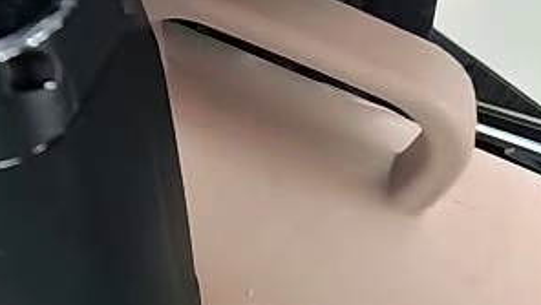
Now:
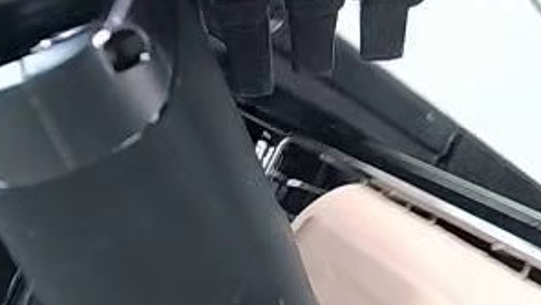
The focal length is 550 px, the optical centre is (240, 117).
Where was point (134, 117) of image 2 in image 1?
moved
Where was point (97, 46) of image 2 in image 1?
moved
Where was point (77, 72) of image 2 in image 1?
moved
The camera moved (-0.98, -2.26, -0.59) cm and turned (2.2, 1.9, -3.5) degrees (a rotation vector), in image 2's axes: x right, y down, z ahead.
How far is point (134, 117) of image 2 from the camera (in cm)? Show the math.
Match in image 1: it moved, so can't triangulate
Depth by eye ≈ 6.6 cm
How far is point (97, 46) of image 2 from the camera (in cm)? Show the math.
Match in image 1: it moved, so can't triangulate
Depth by eye ≈ 6.2 cm
